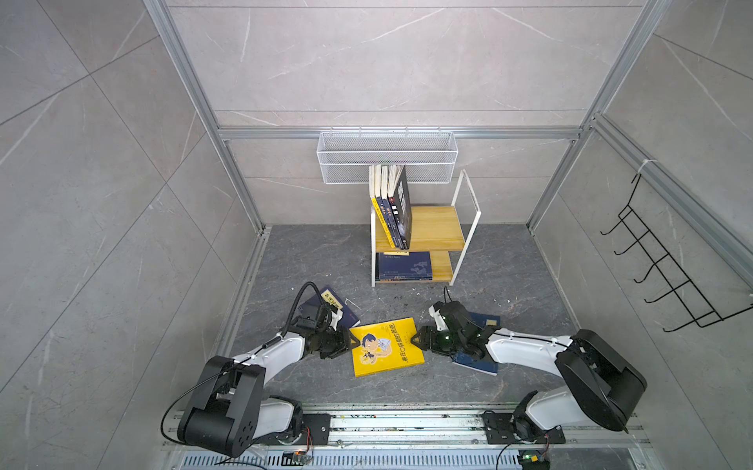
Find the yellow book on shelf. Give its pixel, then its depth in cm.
(371, 170), 80.2 cm
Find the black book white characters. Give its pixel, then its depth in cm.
(399, 199), 80.2 cm
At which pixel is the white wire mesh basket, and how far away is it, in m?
(435, 154), 0.925 m
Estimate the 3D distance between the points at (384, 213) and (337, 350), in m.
0.397
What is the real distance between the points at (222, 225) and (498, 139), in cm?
99.9
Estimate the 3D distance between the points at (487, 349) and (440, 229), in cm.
41.8
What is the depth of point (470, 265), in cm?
110.5
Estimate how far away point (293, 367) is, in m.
0.857
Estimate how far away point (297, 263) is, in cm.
110.9
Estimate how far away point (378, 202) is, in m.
0.744
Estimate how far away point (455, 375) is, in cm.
84.3
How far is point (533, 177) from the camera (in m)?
1.101
